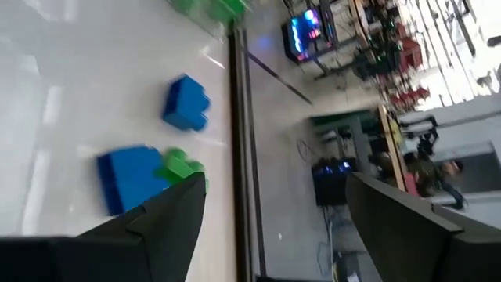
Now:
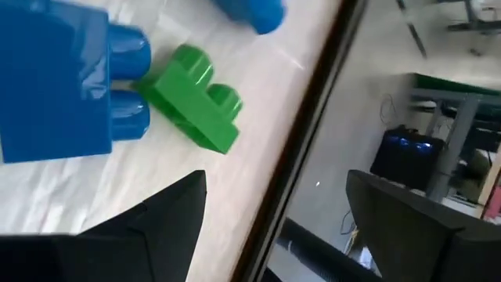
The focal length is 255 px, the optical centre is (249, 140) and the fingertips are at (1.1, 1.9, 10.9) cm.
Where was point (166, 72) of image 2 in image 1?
[170, 161]
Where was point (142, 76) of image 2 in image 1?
[161, 166]
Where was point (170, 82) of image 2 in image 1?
[174, 165]
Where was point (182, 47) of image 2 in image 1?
[170, 149]
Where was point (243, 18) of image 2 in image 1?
[188, 128]
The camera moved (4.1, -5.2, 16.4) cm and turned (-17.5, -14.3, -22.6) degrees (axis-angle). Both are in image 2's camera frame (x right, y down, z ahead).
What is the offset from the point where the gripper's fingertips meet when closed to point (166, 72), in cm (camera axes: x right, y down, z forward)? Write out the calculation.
In image 1: (170, 161)
Lens distortion: small
Without the rotation = (170, 161) rotated by (17.5, 14.3, 22.6) degrees = (247, 65)
Disparity in x = 247 - 166 = 81 px
Pixels from centre = 247 - 249 = -2 px
Depth = (focal length × move right - pixels from centre × move ahead) / disparity = (255 × 4.1 - (-2) × 16.4) / 81 = (1045.5 - (-32.8)) / 81 = 1078.3 / 81 = 13.3 cm
Right of the camera = (x - centre x) × depth / focal length = (166 - 249) × 13.3 / 255 = -4.3 cm
Down from the camera = (y - centre y) × depth / focal length = (72 - 140) × 13.3 / 255 = -3.5 cm
From the fingertips = (right, down, depth) - fingertips = (-4.3, -3.5, 13.3) - (1.1, 1.9, 10.9) = (-5.4, -5.4, 2.4) cm
Between the fingers? no
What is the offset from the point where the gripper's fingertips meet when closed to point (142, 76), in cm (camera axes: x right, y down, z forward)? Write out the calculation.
In image 1: (161, 166)
Lens distortion: small
Without the rotation = (161, 166) rotated by (17.5, 14.3, 22.6) degrees = (237, 66)
Disparity in x = 237 - 142 = 95 px
Pixels from centre = 237 - 249 = -12 px
Depth = (focal length × move right - pixels from centre × move ahead) / disparity = (255 × 4.1 - (-12) × 16.4) / 95 = (1045.5 - (-196.8)) / 95 = 1242.3 / 95 = 13.1 cm
Right of the camera = (x - centre x) × depth / focal length = (142 - 249) × 13.1 / 255 = -5.5 cm
Down from the camera = (y - centre y) × depth / focal length = (76 - 140) × 13.1 / 255 = -3.3 cm
From the fingertips = (right, down, depth) - fingertips = (-5.5, -3.3, 13.1) - (1.1, 1.9, 10.9) = (-6.6, -5.2, 2.2) cm
Between the fingers? no
